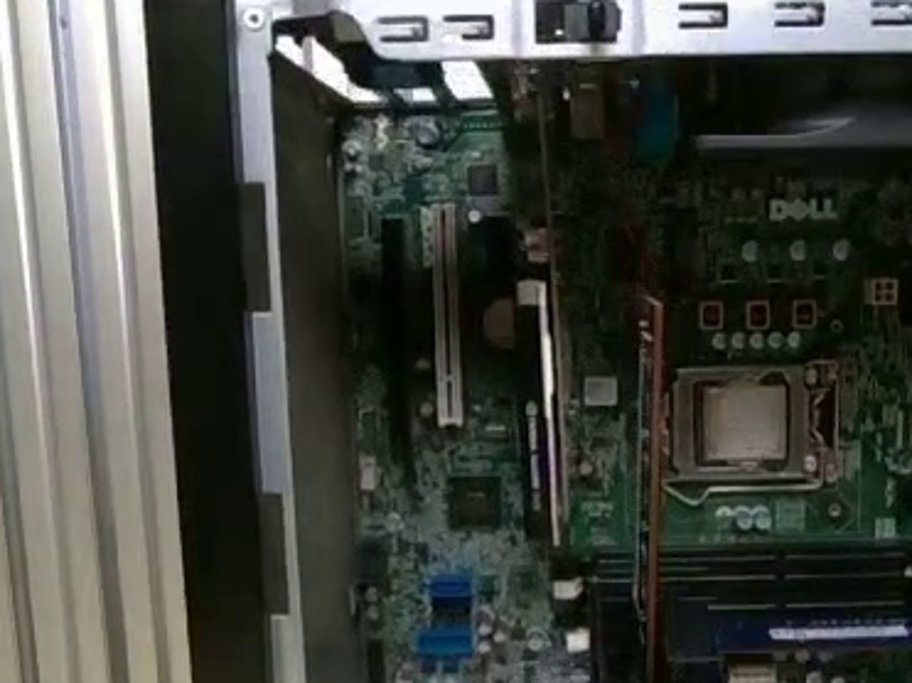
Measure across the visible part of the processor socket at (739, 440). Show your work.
Actual size ≈ 4.5 cm
Endpoints: (739, 369), (739, 480)
Size in the image = 480 − 369 = 111 px
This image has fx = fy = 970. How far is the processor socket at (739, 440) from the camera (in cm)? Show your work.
Distance = focal length × actual size / size in the image = 970 × 4.5 / 111 = 39.3 cm
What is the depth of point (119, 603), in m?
0.416
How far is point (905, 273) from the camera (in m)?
0.386
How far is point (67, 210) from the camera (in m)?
0.395
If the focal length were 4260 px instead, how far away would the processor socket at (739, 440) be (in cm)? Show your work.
Distance = focal length × actual size / size in the image = 4260 × 4.5 / 111 = 172.7 cm
